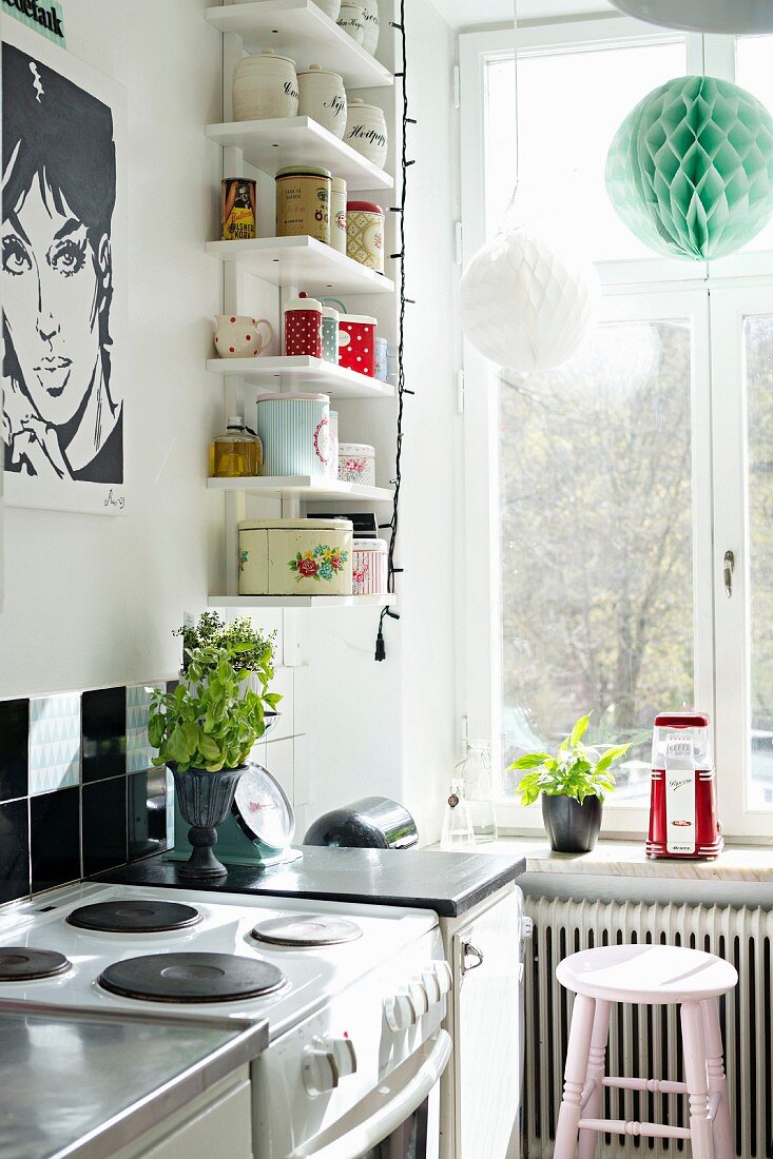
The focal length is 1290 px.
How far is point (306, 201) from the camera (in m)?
2.31
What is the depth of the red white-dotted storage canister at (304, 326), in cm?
232.6
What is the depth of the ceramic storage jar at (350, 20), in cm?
252.1
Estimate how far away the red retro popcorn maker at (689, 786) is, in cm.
284.2
